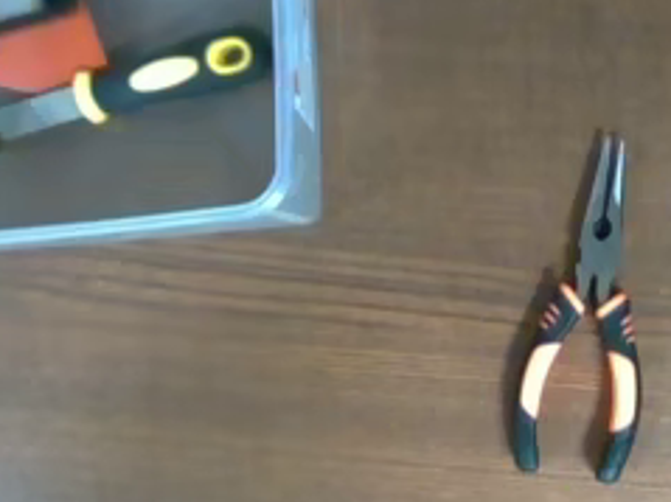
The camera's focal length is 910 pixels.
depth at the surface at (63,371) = 49.8 cm.
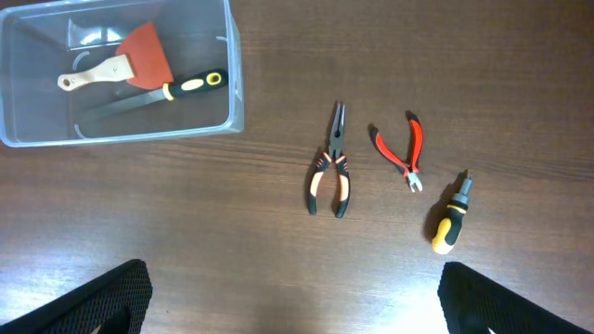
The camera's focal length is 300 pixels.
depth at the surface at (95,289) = 7.1 cm.
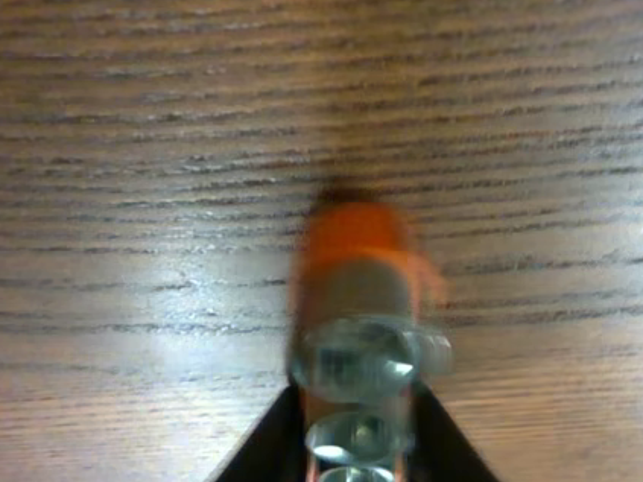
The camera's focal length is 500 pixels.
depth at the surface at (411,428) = 7.5 cm.
